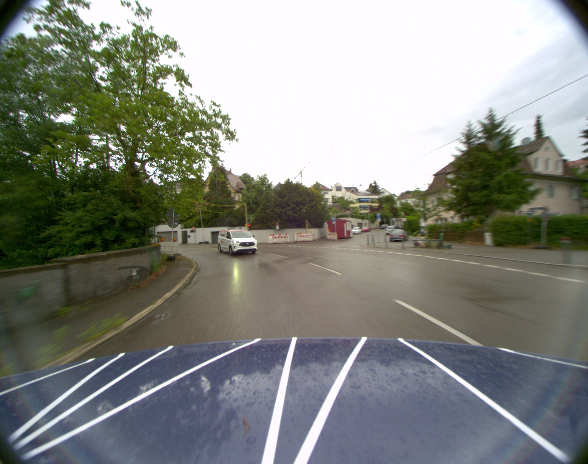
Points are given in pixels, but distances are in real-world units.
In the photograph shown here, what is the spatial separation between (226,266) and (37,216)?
413 inches

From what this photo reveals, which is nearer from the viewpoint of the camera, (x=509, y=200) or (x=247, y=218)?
(x=509, y=200)

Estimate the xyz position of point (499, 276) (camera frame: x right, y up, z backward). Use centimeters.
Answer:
(650, -133, -657)

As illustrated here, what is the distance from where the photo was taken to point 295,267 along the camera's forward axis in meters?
9.71

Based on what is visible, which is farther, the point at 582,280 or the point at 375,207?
the point at 375,207

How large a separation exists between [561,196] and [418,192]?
75.9 ft

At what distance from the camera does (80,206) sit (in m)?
10.8

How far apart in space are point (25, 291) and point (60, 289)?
0.51 meters

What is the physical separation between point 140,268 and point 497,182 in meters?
26.1

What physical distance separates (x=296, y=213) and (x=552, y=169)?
3015 cm

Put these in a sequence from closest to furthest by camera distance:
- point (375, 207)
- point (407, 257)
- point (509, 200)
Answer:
point (407, 257) < point (509, 200) < point (375, 207)

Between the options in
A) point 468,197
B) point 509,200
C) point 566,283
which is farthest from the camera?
point 468,197

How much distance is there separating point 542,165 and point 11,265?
52264mm

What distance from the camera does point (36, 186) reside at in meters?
11.2

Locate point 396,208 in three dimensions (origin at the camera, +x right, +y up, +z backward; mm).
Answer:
(38902, 9998, -79280)

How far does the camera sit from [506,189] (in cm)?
1834

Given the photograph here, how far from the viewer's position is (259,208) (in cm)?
3320

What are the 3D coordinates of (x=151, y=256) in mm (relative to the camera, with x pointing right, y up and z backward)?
(-5412, -832, -7803)

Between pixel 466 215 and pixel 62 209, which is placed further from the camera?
pixel 466 215

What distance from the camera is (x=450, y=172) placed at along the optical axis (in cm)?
2783

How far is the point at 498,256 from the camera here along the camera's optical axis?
10.2m

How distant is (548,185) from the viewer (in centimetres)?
2331

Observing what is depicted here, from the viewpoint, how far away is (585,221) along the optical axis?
14.2 meters
